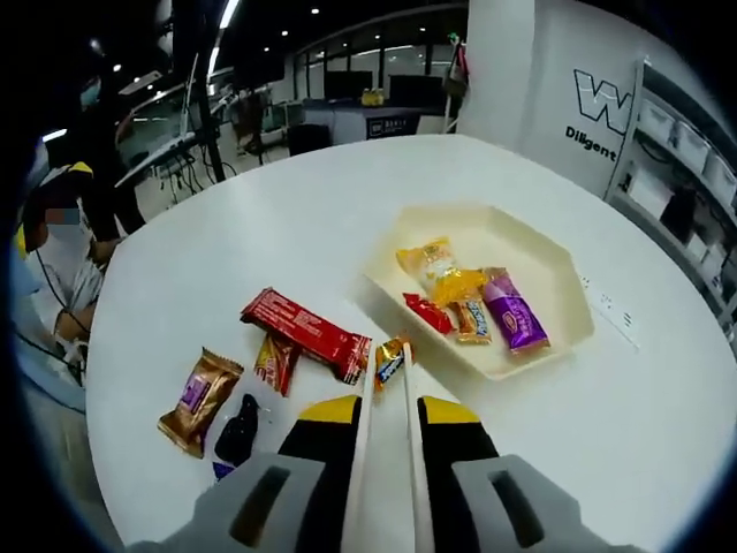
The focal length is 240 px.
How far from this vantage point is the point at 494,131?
1782 millimetres

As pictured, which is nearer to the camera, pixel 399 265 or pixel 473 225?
pixel 399 265

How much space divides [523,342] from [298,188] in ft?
1.27

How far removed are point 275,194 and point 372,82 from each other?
2823 millimetres

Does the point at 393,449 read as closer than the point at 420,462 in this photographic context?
No

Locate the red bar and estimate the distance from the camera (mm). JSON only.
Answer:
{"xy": [305, 332], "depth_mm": 156}

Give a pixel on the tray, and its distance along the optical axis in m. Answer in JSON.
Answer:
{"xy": [553, 271], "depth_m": 0.225}

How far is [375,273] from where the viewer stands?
0.19 meters

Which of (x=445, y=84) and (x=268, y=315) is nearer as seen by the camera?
(x=268, y=315)

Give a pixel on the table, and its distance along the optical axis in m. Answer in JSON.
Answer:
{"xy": [230, 230], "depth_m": 0.284}

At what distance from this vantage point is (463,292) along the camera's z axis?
0.632 feet

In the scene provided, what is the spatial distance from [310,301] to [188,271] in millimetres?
180

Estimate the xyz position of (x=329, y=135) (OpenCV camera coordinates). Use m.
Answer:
(-0.528, -1.564, 2.096)

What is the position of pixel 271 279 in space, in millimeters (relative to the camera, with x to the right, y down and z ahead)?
(-108, -9, 222)

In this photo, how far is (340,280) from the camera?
0.729 feet

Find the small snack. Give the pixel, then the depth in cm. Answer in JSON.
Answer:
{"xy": [389, 361], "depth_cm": 15.1}

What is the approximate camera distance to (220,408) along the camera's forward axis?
12.4cm

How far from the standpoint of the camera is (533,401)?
142 millimetres

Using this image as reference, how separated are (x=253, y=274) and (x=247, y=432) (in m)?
0.16

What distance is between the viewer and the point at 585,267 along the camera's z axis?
0.25 metres

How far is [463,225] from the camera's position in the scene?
0.899 feet
